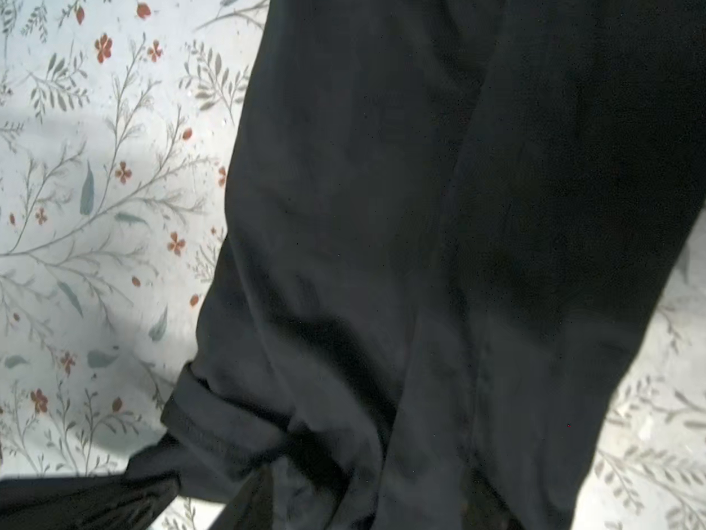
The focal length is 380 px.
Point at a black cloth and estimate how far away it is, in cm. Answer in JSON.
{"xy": [496, 105], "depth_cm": 15.8}
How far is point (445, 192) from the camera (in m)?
0.17
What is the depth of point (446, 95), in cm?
16.5
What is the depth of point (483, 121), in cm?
16.1
